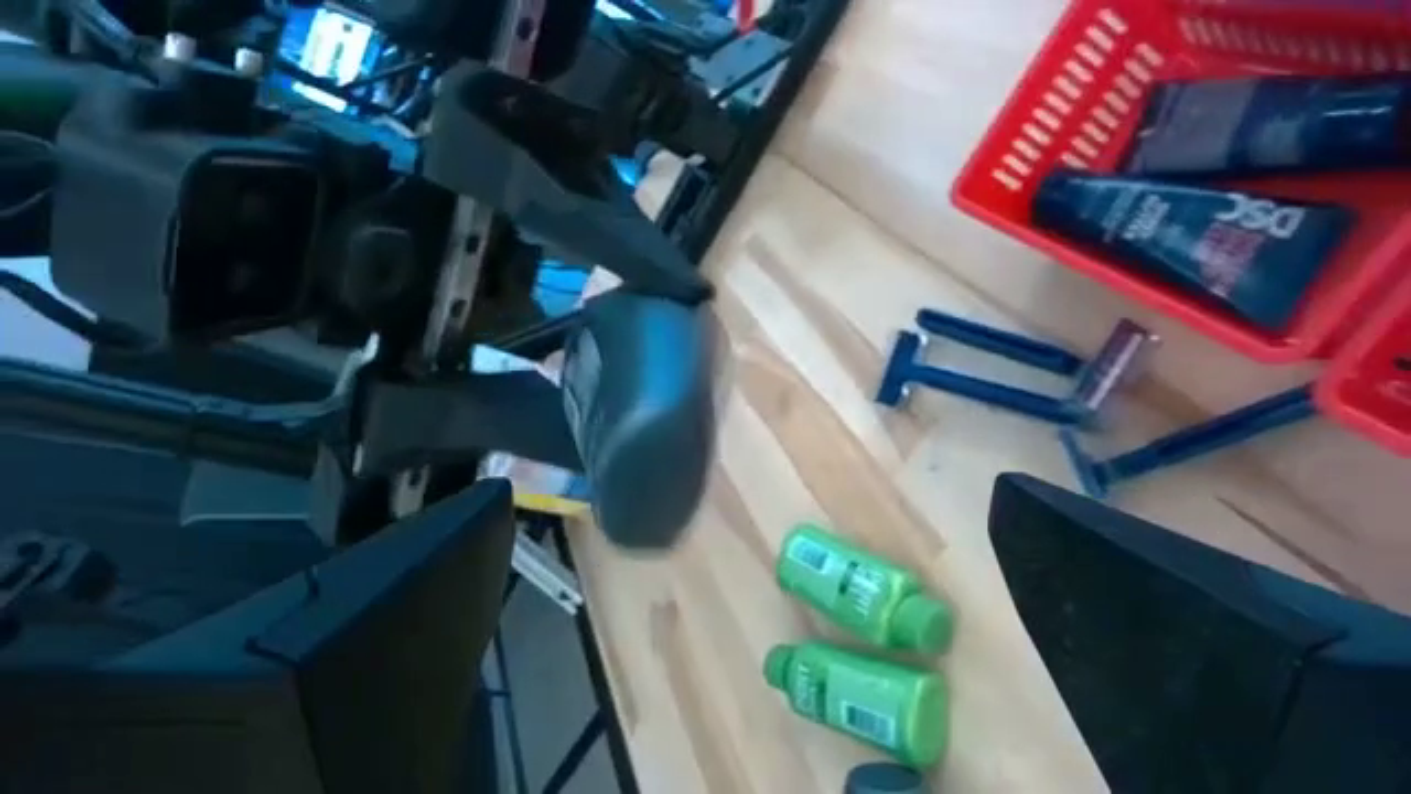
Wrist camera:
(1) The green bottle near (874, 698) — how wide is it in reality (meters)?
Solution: 0.033 meters
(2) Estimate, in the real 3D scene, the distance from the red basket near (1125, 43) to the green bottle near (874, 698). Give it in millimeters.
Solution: 293 millimeters
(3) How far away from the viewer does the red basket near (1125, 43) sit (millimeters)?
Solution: 291 millimeters
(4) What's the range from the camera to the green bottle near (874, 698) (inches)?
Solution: 12.2 inches
